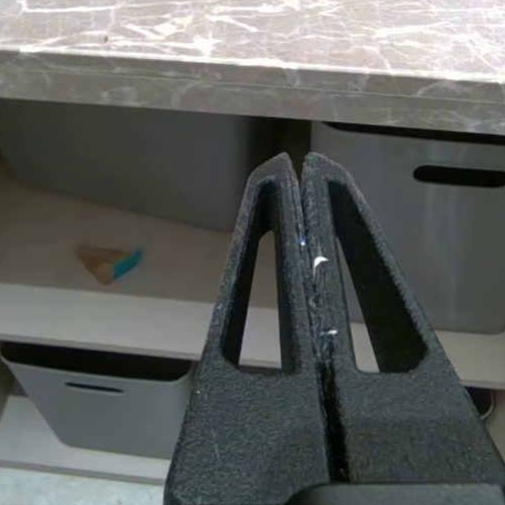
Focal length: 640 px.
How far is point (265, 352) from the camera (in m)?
0.711
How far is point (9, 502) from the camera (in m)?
1.013
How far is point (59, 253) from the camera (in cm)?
80.0
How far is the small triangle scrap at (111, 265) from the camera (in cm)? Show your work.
True size ≈ 6.5 cm
Opposite edges: (80, 262), (131, 268)
Size in the image = √((131 - 80)² + (268 - 262)²) = 51 px
Distance = focal length · true size / size in the image = 640 · 6.5 / 51 = 81.6 cm
